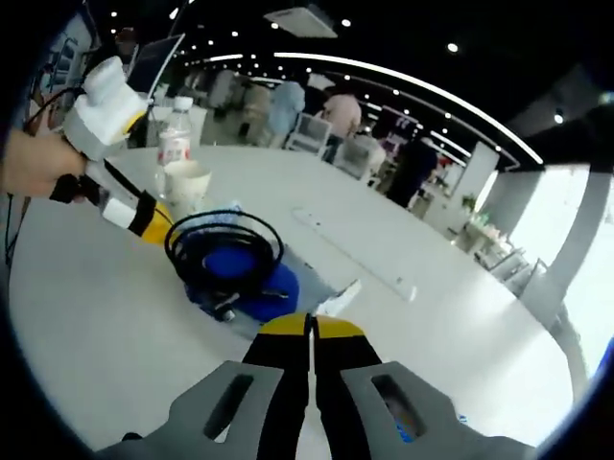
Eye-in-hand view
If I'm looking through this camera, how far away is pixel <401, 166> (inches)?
90.3 inches

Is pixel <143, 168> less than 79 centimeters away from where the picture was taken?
Yep

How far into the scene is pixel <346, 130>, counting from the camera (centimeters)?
264.0 centimeters

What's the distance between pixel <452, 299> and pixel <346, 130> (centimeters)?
275.4 centimeters

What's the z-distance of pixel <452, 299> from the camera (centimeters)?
35.4 centimeters

